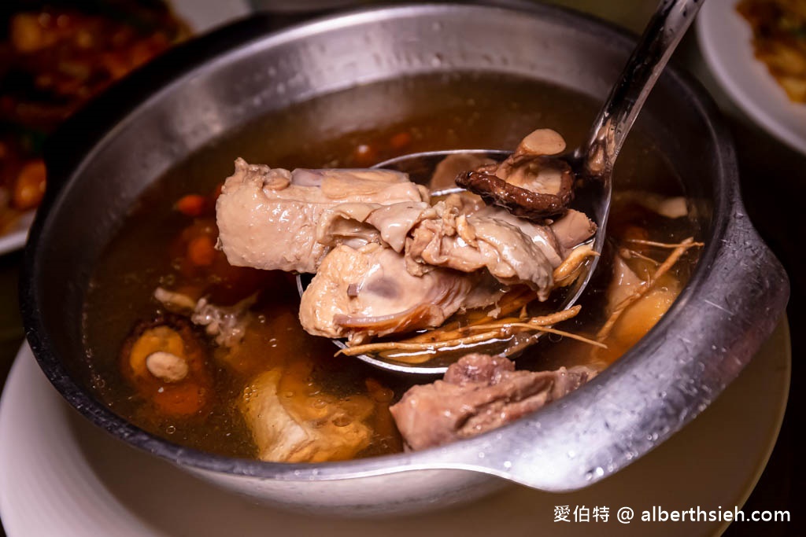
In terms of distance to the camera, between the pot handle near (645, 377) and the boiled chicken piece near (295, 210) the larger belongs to the boiled chicken piece.
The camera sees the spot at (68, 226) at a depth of 365 millimetres.
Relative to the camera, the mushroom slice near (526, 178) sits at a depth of 334 millimetres.
